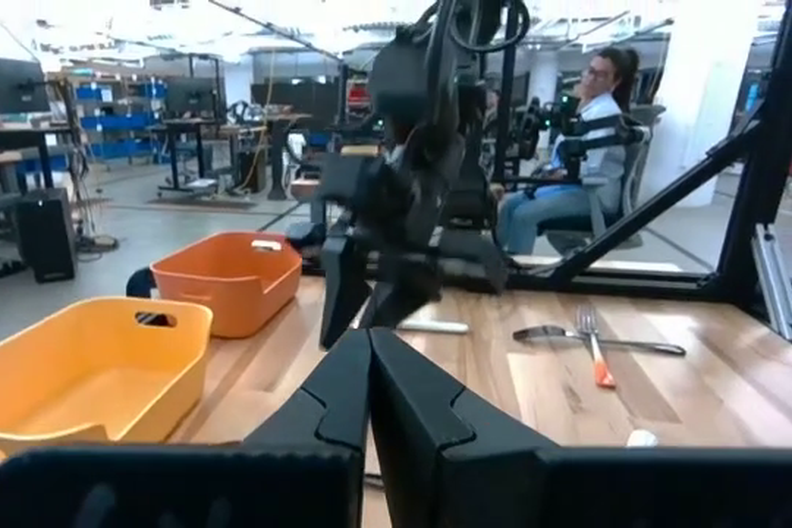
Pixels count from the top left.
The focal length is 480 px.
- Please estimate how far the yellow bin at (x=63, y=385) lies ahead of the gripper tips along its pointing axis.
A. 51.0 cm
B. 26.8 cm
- B.
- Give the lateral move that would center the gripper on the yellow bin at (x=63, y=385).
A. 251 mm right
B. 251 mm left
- B.
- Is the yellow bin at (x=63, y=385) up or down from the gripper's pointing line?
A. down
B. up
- A.
